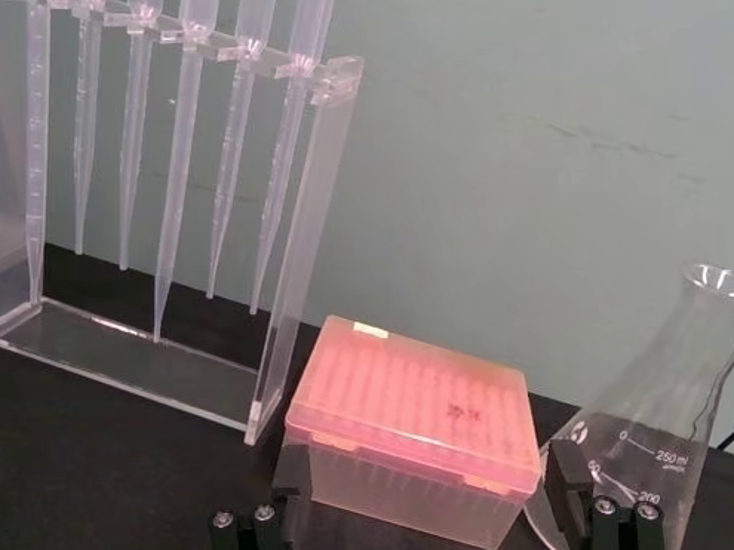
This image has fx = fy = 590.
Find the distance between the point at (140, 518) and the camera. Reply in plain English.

Maybe 24.1 cm.

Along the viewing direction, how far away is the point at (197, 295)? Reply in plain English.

40.3 cm from the camera.

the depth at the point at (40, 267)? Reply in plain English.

Roughly 30.9 cm.

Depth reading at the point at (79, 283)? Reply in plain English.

I'd estimate 37.6 cm.

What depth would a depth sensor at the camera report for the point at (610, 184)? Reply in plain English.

It's roughly 61.5 cm from the lens.

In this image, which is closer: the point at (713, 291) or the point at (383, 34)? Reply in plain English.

The point at (713, 291) is the nearer one.

